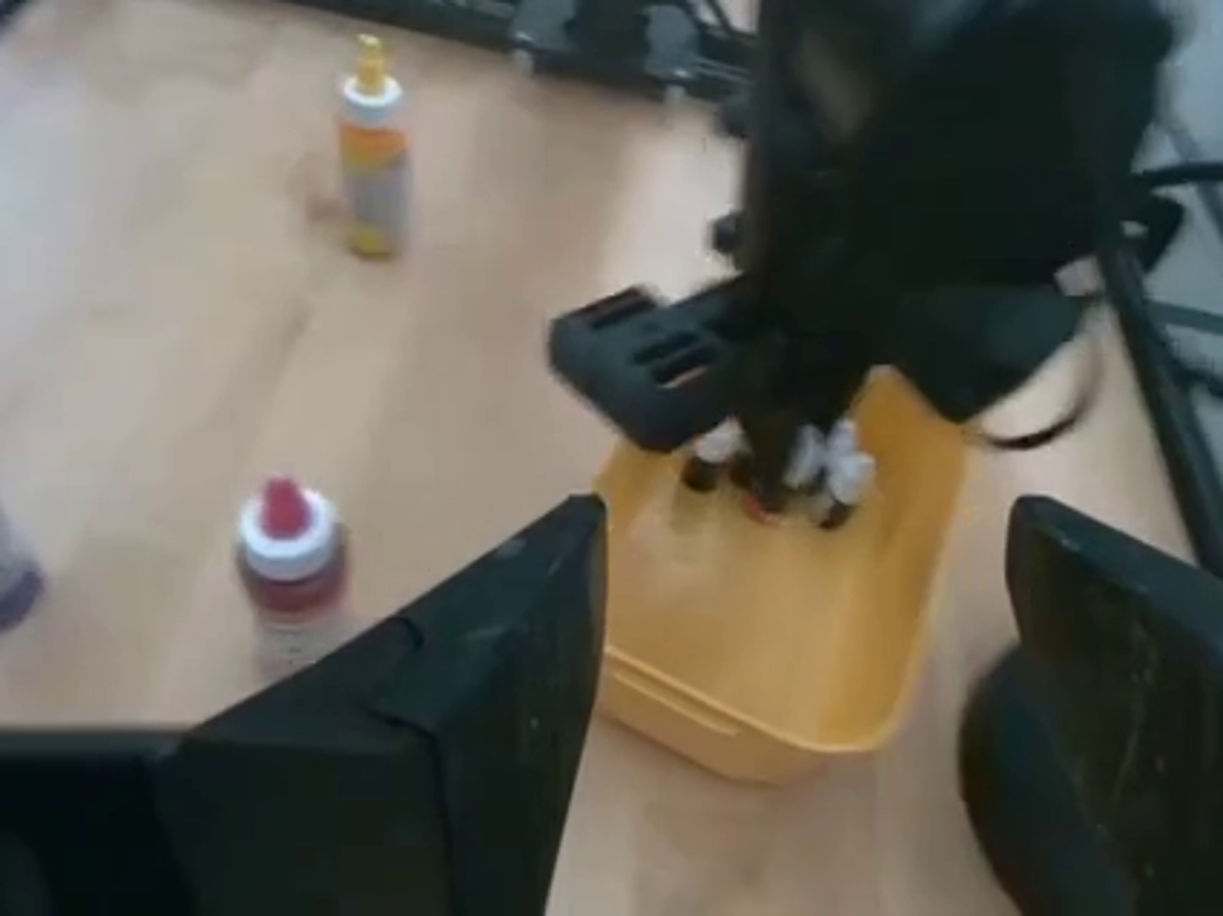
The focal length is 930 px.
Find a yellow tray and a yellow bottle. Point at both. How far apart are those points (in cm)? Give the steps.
Yellow tray: at (767, 613), depth ≈ 41.5 cm
Yellow bottle: at (371, 139), depth ≈ 44.6 cm
Difference across the image ≈ 29.0 cm
Depth difference = 44.6 - 41.5 = 3.1 cm
Total distance = √(difference across the image² + depth difference²) = √(29.0² + 3.1²) = 29.2 cm
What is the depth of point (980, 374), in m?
0.256
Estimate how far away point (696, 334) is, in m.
0.273
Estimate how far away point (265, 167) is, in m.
0.523
